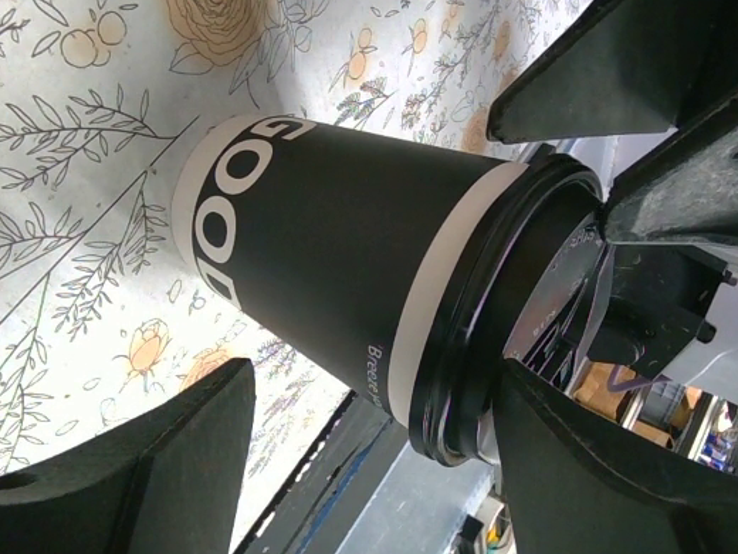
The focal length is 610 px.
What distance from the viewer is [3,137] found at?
0.15 m

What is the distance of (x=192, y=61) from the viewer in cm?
18.2

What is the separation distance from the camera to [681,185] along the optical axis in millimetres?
141

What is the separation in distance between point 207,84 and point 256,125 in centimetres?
2.0

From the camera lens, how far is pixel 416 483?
53.7cm

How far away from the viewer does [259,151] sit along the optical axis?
0.18m

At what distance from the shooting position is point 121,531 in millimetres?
73

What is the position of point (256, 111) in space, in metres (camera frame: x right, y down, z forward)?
(-0.038, -0.057, 0.211)

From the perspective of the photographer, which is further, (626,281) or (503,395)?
(626,281)

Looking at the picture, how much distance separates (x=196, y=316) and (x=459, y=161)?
12.1cm

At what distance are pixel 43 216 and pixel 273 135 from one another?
65 mm

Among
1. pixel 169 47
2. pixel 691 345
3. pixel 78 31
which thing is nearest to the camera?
pixel 78 31

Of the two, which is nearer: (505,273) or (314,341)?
(505,273)

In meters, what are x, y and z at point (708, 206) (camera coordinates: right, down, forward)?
(0.085, -0.017, 0.149)

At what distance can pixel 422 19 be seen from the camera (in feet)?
0.90

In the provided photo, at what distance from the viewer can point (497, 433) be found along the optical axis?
0.455 ft

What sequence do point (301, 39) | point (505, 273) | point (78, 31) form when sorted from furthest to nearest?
point (301, 39), point (78, 31), point (505, 273)

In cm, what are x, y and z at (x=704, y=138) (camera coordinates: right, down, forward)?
(7.7, -3.2, 13.7)

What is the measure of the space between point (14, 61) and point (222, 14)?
63 mm

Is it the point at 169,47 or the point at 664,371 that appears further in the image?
the point at 664,371

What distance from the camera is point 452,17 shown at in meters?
0.29

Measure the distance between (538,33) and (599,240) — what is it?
0.28 m
